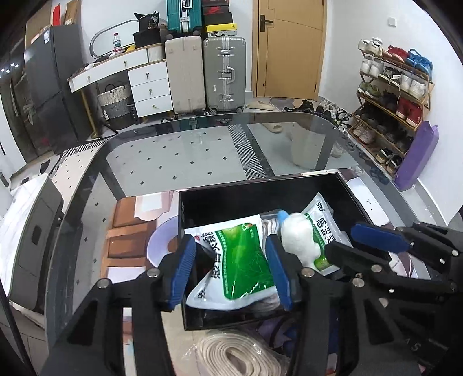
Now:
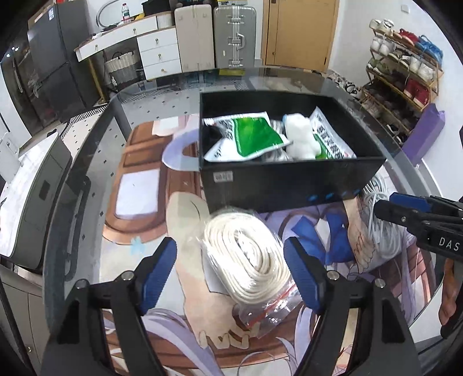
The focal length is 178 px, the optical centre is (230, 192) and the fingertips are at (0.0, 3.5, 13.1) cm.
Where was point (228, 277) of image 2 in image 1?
out of view
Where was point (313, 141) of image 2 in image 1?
[312, 246]
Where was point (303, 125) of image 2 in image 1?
[302, 231]
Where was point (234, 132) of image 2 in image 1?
[220, 259]
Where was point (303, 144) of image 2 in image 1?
[301, 255]
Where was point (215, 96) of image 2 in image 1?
[197, 193]
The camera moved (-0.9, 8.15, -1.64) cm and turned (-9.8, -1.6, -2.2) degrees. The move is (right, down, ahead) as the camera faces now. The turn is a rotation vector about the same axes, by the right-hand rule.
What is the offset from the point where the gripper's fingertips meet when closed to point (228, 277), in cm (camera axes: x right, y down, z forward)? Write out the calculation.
In image 1: out of view, so can't triangulate
Estimated depth ≈ 12.4 cm
Right of the camera ≈ -0.1 cm
Down from the camera ≈ 6.5 cm
Offset = (right, down, depth) - fingertips = (-0.1, 6.5, 12.4) - (0.0, 3.5, 13.1) = (-0.1, 3.0, -0.7) cm
Between the fingers? no
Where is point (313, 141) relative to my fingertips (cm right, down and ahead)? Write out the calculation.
In image 1: (312, 246)
Lens distortion: too large to triangulate
Estimated depth ≈ 16.2 cm
Right of the camera ≈ 8.4 cm
Down from the camera ≈ -5.2 cm
Offset = (right, down, depth) - fingertips = (8.4, -5.2, 16.2) - (0.0, 3.5, 13.1) = (8.4, -8.7, 3.1) cm
Between the fingers? no
